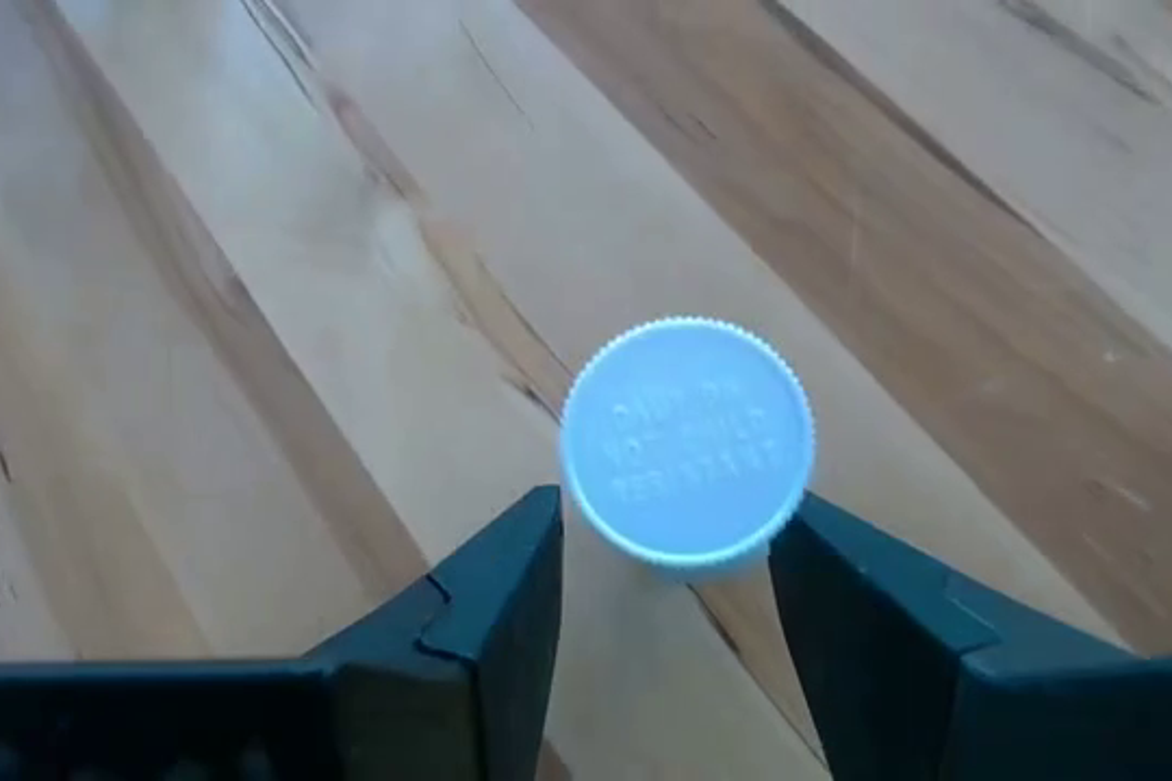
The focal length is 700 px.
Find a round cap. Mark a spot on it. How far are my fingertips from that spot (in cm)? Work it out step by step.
Where the fingertips would meet: at (676, 510), depth ≈ 10.9 cm
Round cap: at (689, 441), depth ≈ 7.3 cm
Forward = object depth - fingertip depth = 7.3 - 10.9 = -3.6 cm
Right of the fingertips ≈ -0.2 cm
Down from the fingertips ≈ -1.3 cm
Distance = sqrt(forward^2 + right^2 + down^2) = sqrt((-3.6)^2 + (-0.2)^2 + (-1.3)^2) = 3.8 cm
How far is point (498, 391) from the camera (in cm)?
14.1
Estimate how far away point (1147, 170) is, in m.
0.14
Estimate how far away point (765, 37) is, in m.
0.15
